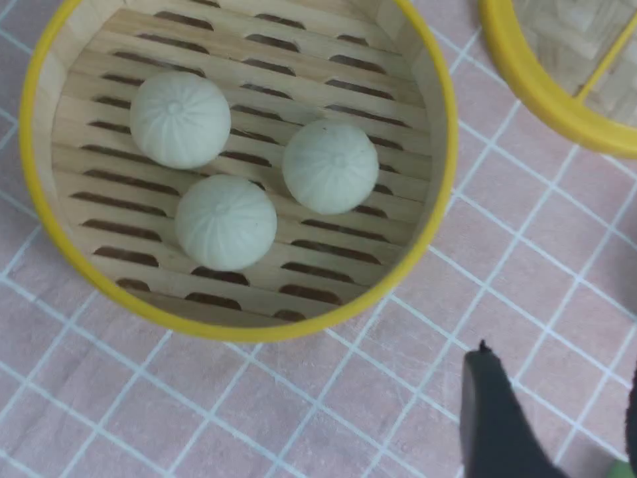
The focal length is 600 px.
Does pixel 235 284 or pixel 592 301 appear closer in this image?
pixel 235 284

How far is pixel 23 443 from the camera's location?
1.114ft

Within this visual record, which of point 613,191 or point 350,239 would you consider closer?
point 350,239

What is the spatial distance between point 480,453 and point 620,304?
344 mm

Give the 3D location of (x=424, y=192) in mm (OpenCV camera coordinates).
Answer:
(59, -26, 335)

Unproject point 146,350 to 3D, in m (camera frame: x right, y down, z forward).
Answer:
(-0.099, 0.065, 0.350)

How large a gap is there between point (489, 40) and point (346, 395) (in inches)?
9.43

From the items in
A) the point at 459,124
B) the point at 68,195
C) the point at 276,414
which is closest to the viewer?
the point at 68,195

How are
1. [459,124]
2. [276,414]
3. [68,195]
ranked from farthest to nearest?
[459,124] → [276,414] → [68,195]

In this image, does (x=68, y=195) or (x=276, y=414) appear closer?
(x=68, y=195)

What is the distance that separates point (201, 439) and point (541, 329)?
0.714ft

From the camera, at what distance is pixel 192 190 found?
30.7cm

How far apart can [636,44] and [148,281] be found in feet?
1.06

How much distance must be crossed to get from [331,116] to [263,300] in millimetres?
110

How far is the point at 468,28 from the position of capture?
1.280 ft

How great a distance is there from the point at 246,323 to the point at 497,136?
0.20m

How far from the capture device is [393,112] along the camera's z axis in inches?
13.55

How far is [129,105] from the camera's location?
1.117 ft

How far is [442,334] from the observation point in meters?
0.37

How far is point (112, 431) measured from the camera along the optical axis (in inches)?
13.56

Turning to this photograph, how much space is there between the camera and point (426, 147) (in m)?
0.33

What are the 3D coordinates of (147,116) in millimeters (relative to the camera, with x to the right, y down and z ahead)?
(-88, -63, 314)

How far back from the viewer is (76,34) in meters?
0.32
